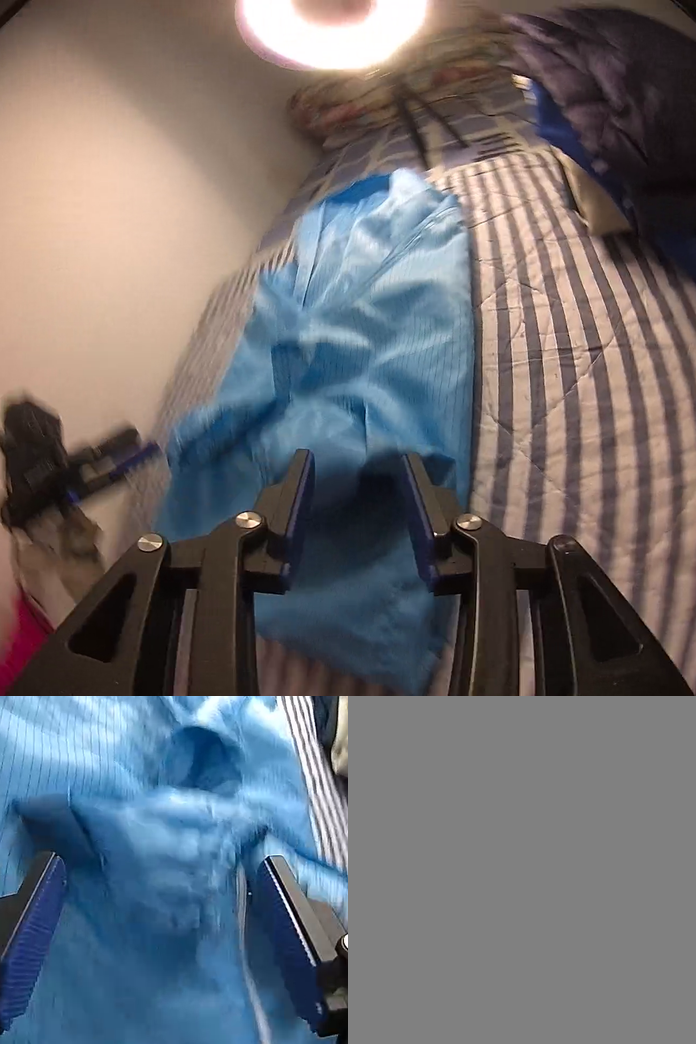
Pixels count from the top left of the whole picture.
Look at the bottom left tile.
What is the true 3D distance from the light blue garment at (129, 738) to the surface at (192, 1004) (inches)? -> roughly 6.6 in
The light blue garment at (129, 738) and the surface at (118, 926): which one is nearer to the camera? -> The surface at (118, 926).
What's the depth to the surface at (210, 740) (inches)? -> 10.5 in or so.
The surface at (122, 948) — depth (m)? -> That's 0.205 m.
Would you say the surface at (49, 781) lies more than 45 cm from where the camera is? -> no
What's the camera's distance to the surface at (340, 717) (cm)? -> 48.8 cm, roughly.
